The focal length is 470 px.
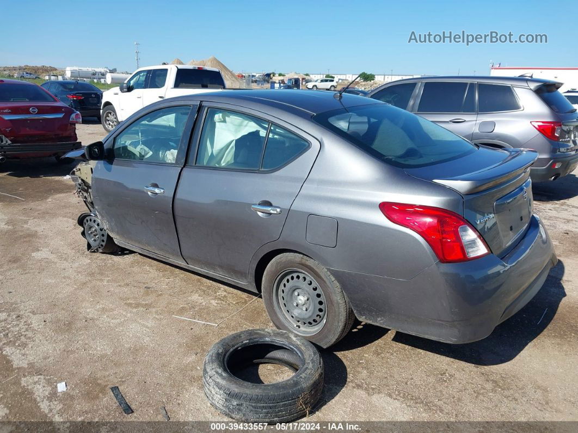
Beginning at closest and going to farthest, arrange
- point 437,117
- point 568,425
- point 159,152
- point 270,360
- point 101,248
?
1. point 568,425
2. point 270,360
3. point 159,152
4. point 101,248
5. point 437,117

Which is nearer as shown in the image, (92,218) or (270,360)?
(270,360)

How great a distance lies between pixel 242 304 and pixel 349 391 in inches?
55.0

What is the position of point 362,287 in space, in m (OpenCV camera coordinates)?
(0.44, 0.42, 2.83)

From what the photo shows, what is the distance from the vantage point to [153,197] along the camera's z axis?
391 cm

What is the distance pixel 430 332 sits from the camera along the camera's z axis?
274 centimetres

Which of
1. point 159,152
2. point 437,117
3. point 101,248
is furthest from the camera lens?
point 437,117

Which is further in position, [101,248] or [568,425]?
[101,248]

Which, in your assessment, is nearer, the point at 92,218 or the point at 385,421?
the point at 385,421

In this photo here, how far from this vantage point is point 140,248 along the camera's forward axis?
436cm

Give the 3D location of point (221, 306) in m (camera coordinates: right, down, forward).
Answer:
(-0.56, 0.75, 3.93)

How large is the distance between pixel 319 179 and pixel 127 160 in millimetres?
2114

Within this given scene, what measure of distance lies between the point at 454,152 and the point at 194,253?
2.12 meters

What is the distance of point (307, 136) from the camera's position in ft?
10.3

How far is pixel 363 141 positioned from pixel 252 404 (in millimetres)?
1740

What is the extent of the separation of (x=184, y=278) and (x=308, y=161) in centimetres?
202

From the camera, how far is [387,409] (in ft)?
8.80

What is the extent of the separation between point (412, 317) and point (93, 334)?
230 centimetres

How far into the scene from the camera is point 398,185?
2.72 m

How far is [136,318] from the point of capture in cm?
373

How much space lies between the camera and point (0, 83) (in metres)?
8.99

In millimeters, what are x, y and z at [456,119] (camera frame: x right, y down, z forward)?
(2606, -1512, 7340)

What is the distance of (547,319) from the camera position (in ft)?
12.1
